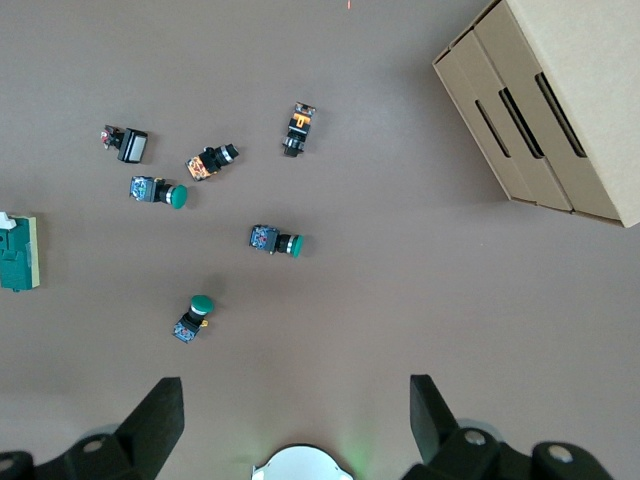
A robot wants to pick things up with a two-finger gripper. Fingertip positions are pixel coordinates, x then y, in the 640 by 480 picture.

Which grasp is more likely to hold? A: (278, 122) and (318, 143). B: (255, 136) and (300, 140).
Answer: A

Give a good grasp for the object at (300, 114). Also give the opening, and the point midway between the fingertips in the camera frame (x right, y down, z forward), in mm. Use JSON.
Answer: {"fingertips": [[283, 126], [314, 138]], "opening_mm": 50, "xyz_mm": [-35, -165, 585]}

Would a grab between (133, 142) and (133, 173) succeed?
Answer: No

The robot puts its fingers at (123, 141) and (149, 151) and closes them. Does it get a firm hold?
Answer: Yes

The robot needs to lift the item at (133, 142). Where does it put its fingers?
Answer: [[128, 167], [144, 124]]

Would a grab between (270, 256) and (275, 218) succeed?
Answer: Yes

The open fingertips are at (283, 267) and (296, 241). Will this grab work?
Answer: No

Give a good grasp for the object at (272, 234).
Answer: [[273, 255], [282, 222]]

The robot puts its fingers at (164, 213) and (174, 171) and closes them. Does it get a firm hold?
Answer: Yes

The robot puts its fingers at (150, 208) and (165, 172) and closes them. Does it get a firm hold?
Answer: Yes

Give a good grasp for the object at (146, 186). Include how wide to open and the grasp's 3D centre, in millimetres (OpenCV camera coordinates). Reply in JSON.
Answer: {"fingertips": [[159, 207], [165, 173]], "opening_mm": 55, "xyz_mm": [-254, -81, 612]}

